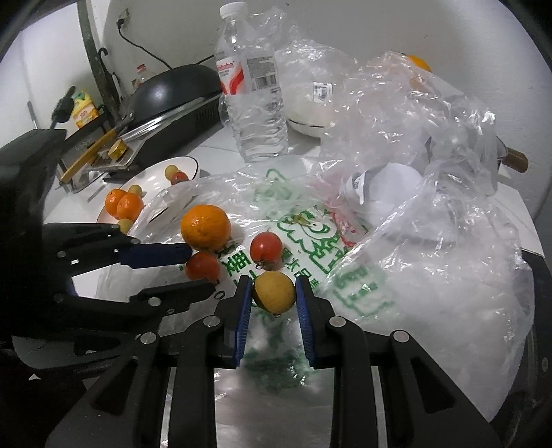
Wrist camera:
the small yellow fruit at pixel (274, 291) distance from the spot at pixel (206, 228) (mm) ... 86
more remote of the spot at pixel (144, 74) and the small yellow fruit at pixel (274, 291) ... spot at pixel (144, 74)
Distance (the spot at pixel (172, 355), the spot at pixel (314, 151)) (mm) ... 296
